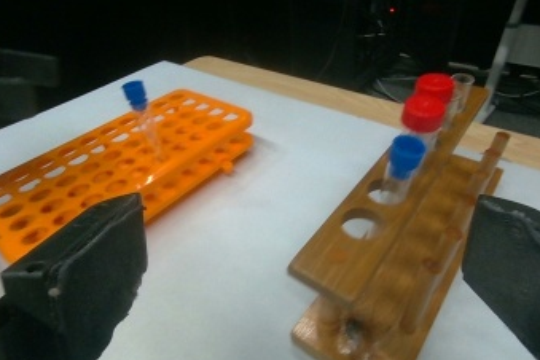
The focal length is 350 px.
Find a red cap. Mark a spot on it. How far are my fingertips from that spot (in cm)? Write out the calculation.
Where the fingertips would meet: pixel (296, 209), depth ≈ 11.2 cm
Red cap: pixel (422, 115), depth ≈ 17.6 cm
Forward = object depth - fingertip depth = 17.6 - 11.2 = 6.4 cm
Right of the fingertips ≈ 7.0 cm
Down from the fingertips ≈ -4.4 cm
Distance = √(forward² + right² + down²) = √(6.4² + 7.0² + (-4.4)²) = 10.5 cm
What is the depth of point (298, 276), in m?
0.166
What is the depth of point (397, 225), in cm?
17.9
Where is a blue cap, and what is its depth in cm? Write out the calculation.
Location: (408, 147)
Edges: (399, 177), (412, 136)
Size in pixels = √((412 - 399)² + (177 - 136)²) = 43 px
True size ≈ 2.1 cm
Distance = focal length · true size / size in pixels = 350 · 2.1 / 43 = 17.1 cm
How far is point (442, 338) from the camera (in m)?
0.217
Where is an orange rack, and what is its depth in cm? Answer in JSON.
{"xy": [104, 166], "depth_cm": 30.5}
